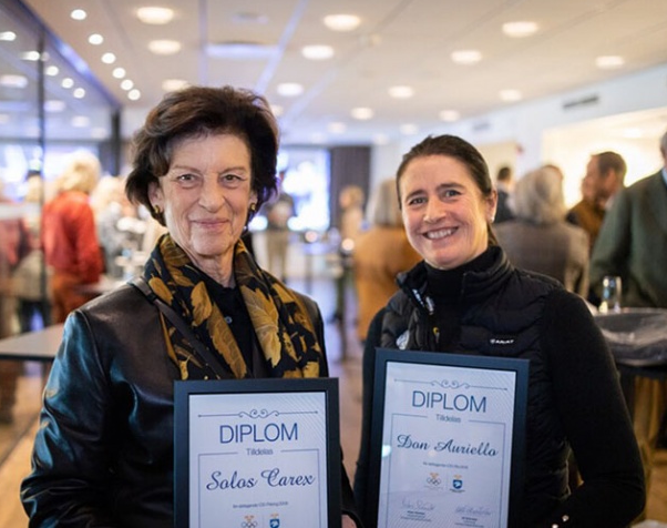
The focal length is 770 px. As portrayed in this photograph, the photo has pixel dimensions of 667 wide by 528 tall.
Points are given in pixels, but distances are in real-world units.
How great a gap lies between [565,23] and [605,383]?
5.31 meters

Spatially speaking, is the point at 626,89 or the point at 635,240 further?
the point at 626,89

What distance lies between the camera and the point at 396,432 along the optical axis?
59.1 inches

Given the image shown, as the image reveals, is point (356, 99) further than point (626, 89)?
Yes

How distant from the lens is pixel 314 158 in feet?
63.3

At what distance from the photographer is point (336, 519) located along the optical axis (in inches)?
51.0

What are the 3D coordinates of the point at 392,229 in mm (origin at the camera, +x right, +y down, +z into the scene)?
(403, -237, 5225)

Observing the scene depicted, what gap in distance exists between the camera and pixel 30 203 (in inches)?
222

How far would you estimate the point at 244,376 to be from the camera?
56.9 inches

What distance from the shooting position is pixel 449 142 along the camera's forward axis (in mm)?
1696

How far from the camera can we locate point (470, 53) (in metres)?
7.44

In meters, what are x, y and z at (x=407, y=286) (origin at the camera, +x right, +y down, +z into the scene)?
(0.16, 0.05, 1.72)

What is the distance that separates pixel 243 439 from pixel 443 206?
70cm

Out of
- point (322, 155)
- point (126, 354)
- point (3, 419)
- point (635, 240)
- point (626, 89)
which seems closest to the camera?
point (126, 354)

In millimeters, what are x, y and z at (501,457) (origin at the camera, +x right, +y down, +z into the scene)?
(318, 366, 1454)

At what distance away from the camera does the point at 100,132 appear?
51.7ft

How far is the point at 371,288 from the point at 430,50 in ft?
9.78

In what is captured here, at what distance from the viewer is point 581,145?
1089 centimetres

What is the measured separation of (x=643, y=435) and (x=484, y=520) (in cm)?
224

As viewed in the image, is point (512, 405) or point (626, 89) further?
point (626, 89)

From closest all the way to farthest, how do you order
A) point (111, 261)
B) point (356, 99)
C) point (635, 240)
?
point (635, 240)
point (111, 261)
point (356, 99)

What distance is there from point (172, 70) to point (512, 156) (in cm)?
727

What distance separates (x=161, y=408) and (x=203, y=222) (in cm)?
38
